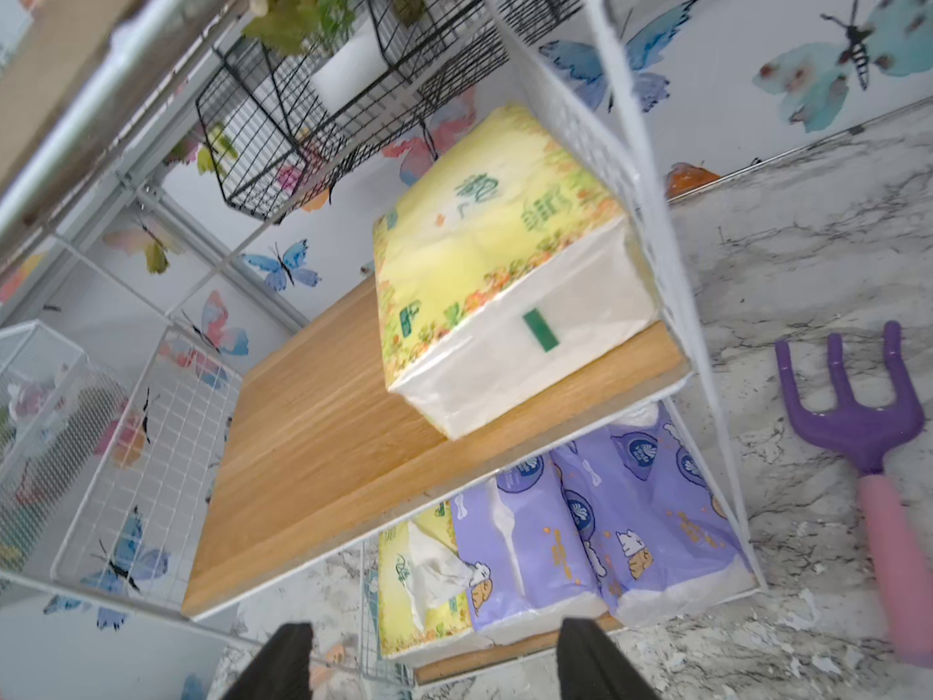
Operator: Which side of the image centre has room free of the purple pack seen at [657, 538], left or right?
Robot: Left
Operator: If the picture were rotated 270 degrees clockwise, would the yellow flower-print tissue pack seen at [511, 289] appear below or above the purple fork seen at [856, 430]?
Robot: Below
Operator: To tow the purple pack seen at [657, 538] over to the purple fork seen at [856, 430], which way should the robot drag it, right or left?
Robot: Right
Operator: Is `depth(the yellow flower-print tissue pack seen at [511, 289]) - depth(the purple pack seen at [657, 538])` negative or positive?
Robot: Negative
